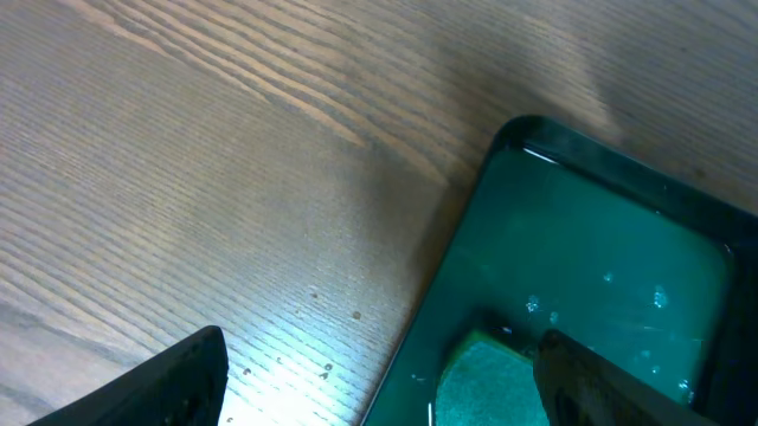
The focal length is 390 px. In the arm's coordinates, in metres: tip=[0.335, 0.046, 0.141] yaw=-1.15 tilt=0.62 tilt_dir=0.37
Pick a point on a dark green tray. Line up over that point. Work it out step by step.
Dark green tray: at (598, 253)
Going straight down, the gripper lands at: (370, 305)
Error right in the picture ≈ 0.149 m
Error up in the picture ≈ 0.033 m
Picture right, in the arm's axes = (cos(yaw), sin(yaw)) = (cos(-1.15), sin(-1.15)) = (0.408, -0.913)
Picture up, in the arm's axes = (-sin(yaw), cos(yaw)) = (0.913, 0.408)
Move = error right · picture right + error up · picture up = 0.149 · (0.408, -0.913) + 0.033 · (0.913, 0.408) = (0.091, -0.123) m
Goal = tip + move = (0.335, 0.046) + (0.091, -0.123) = (0.426, -0.077) m
Length of the move = √(0.091² + (-0.123)²) = 0.153 m
Lined up already (within 0.02 m)? 0.153 ≥ 0.02, so no
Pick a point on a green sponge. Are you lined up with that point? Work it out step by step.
Green sponge: at (488, 395)
Going straight down, the gripper lands at: (370, 305)
Error right in the picture ≈ 0.063 m
Error up in the picture ≈ -0.046 m
Picture right, in the arm's axes = (cos(yaw), sin(yaw)) = (cos(-1.15), sin(-1.15)) = (0.408, -0.913)
Picture up, in the arm's axes = (-sin(yaw), cos(yaw)) = (0.913, 0.408)
Move = error right · picture right + error up · picture up = 0.063 · (0.408, -0.913) + (-0.046) · (0.913, 0.408) = (-0.016, -0.076) m
Goal = tip + move = (0.335, 0.046) + (-0.016, -0.076) = (0.319, -0.030) m
Length of the move = √((-0.016)² + (-0.076)²) = 0.078 m
Lined up (within 0.02 m)? 0.078 ≥ 0.02, so no
